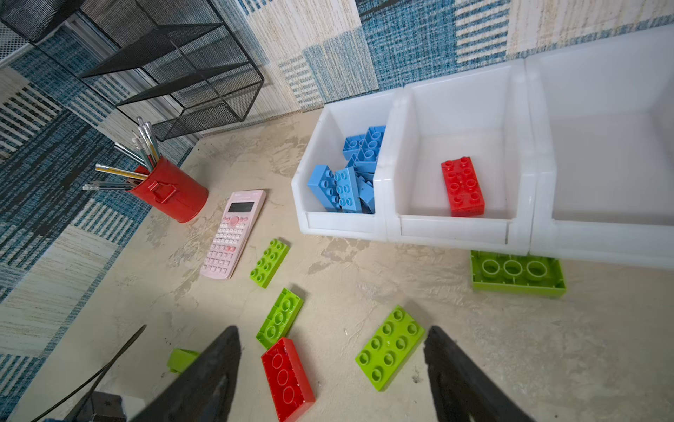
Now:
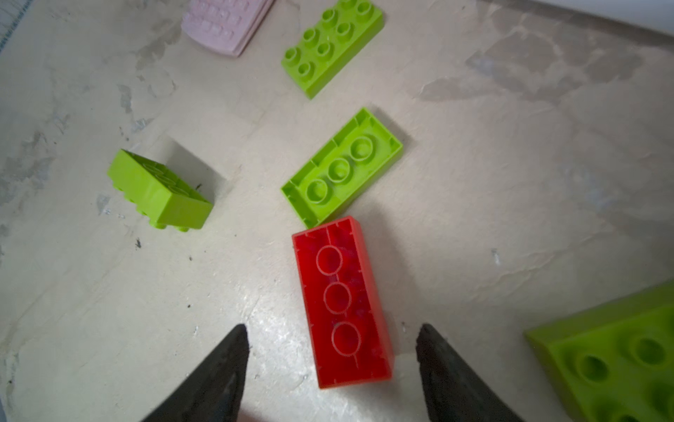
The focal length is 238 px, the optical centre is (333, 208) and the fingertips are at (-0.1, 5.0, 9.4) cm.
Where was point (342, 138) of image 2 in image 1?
[279, 302]
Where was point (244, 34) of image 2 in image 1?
[231, 268]
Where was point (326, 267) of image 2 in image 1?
[276, 365]
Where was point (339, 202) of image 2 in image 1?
[280, 333]
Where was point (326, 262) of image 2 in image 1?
[276, 362]
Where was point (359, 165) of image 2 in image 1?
[287, 313]
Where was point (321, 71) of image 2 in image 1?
[267, 275]
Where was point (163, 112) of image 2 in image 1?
[191, 319]
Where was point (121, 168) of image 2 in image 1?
[174, 358]
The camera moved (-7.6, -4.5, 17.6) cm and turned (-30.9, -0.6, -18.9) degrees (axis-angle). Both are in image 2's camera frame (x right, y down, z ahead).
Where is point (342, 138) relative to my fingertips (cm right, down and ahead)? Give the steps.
In image 1: (279, 302)
Lens distortion: small
Without the rotation = (279, 302) rotated by (30.9, 0.6, 18.9) degrees = (278, 150)
Shift in x = 278 - 342 = -64 px
Pixels from centre = 278 - 333 = -55 px
Depth = (focal length * move right - pixels from centre * move ahead) / shift = (238 * (-7.6) - (-55) * 17.6) / (-64) = (-1808.8 - (-968)) / (-64) = -840.8 / (-64) = 13.1 cm
Right of the camera ≈ 0.5 cm
Down from the camera ≈ -3.6 cm
Offset = (right, down, depth) - fingertips = (0.5, -3.6, 13.1) - (-0.1, 5.0, 9.4) = (0.6, -8.6, 3.7) cm
Between the fingers? no
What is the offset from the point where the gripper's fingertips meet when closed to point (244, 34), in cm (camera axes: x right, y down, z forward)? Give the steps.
In image 1: (231, 268)
Lens distortion: small, but non-square pixels can throw off triangulation
Depth by eye ≈ 17.6 cm
Right of the camera ≈ -6.6 cm
Down from the camera ≈ -12.0 cm
Offset = (right, down, depth) - fingertips = (-6.6, -12.0, 17.6) - (-0.1, 5.0, 9.4) = (-6.5, -17.0, 8.2) cm
Between the fingers? no
